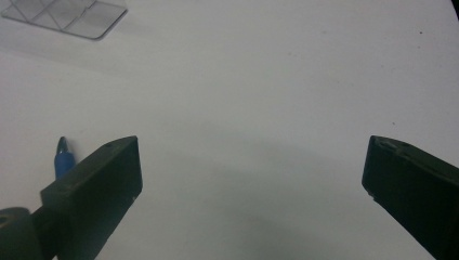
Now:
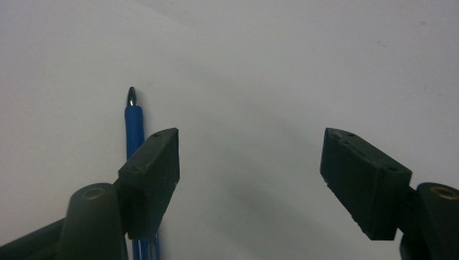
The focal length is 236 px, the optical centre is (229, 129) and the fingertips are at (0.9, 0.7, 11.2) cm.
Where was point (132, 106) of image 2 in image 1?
[62, 154]
